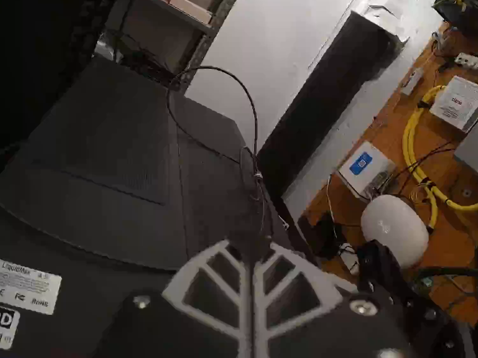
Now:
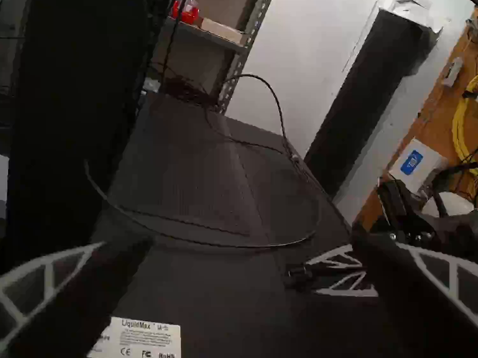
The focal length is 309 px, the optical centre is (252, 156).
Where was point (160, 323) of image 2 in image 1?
[41, 272]
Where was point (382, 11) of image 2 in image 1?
[353, 14]
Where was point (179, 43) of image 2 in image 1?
[146, 16]
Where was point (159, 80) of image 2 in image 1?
[117, 48]
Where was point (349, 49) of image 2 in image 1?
[318, 47]
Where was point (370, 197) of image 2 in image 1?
[319, 193]
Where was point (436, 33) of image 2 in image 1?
[403, 42]
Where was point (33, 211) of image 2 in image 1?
out of view
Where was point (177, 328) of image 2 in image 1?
[58, 279]
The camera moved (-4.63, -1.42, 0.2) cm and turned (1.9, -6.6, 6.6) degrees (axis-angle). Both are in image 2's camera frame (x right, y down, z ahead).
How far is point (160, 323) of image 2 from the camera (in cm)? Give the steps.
Match in image 1: (41, 272)
Lens distortion: too large to triangulate
Depth ≈ 19.8 cm
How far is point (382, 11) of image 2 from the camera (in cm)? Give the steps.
Match in image 1: (353, 14)
Lens distortion: too large to triangulate
Depth ≈ 154.7 cm
